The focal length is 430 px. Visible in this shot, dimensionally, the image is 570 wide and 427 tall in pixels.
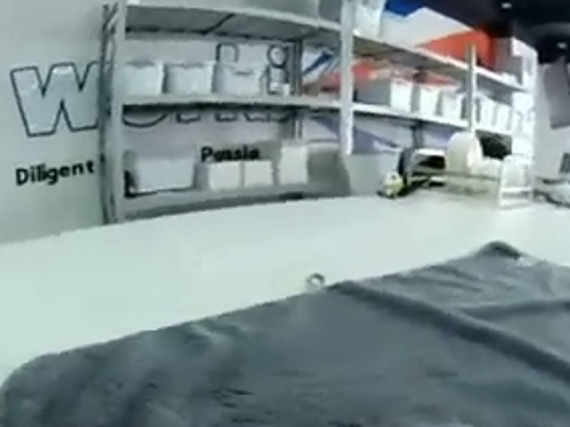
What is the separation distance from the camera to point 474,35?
15.362ft

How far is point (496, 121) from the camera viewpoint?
3.935 metres

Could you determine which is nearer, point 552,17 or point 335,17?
point 335,17

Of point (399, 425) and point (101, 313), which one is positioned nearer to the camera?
point (399, 425)

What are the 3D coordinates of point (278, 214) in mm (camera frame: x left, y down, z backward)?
(16, 2, -1156)

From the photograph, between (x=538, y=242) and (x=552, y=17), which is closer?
(x=538, y=242)

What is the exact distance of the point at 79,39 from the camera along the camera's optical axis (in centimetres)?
243.5

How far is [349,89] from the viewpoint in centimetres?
280.5

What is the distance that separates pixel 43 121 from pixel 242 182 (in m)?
1.399

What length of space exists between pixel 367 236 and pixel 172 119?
7.740 feet

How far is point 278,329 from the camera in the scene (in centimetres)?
37.9

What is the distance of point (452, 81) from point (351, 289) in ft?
14.599

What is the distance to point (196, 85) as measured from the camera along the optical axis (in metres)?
2.498

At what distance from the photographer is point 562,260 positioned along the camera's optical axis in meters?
0.637

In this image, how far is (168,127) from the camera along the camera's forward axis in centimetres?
285.9

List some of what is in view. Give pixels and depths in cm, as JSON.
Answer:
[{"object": "grey towel", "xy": [319, 419], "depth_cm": 23.5}]

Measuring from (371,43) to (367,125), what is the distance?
2.803 ft

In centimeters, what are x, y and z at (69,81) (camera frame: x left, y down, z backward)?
(139.5, -91.0, -244.3)
